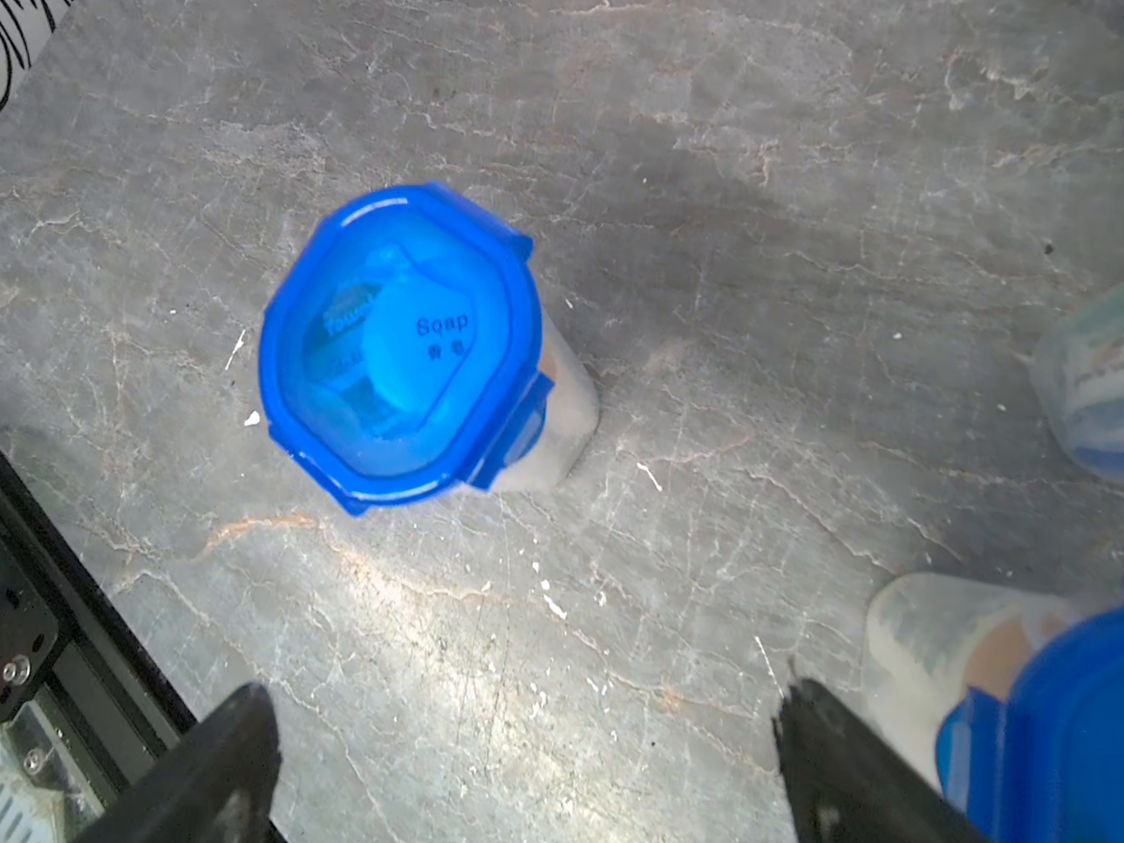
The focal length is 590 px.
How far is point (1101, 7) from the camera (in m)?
0.260
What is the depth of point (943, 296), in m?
0.257
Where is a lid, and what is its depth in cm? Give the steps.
Position in the image: (404, 386)
Edges: (379, 190), (420, 498)
Size in pixels = √((420 - 379)² + (498 - 190)²) = 311 px
True size ≈ 8.6 cm
Distance = focal length · true size / size in pixels = 590 · 8.6 / 311 = 16.3 cm
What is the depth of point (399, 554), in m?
0.307
